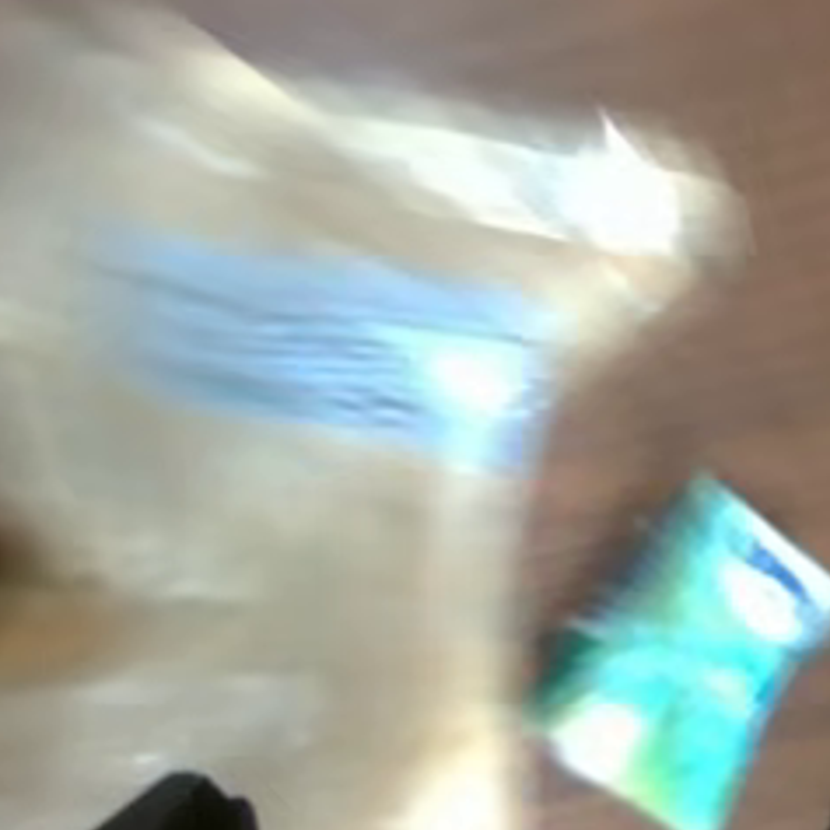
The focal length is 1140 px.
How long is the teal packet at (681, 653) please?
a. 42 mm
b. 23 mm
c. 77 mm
c
